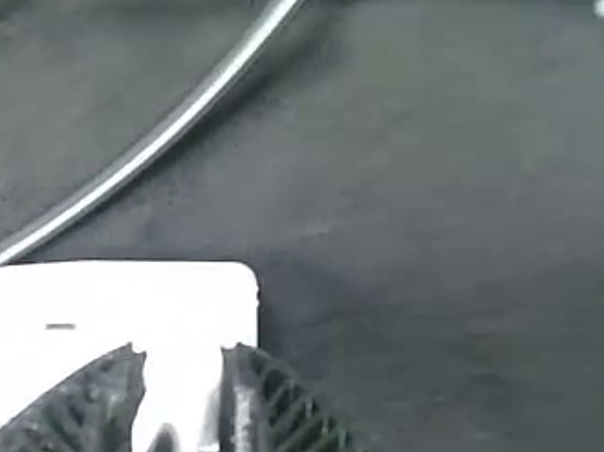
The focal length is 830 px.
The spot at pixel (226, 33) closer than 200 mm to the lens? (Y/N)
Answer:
Y
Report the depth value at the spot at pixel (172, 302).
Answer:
About 138 mm
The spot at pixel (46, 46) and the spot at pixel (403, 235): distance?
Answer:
About 70 mm
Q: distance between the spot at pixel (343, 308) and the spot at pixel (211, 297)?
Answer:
About 25 mm
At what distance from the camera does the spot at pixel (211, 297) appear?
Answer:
About 139 mm
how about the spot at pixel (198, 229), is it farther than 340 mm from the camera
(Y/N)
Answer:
N
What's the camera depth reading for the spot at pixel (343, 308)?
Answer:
About 150 mm
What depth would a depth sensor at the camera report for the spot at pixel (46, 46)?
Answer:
About 142 mm
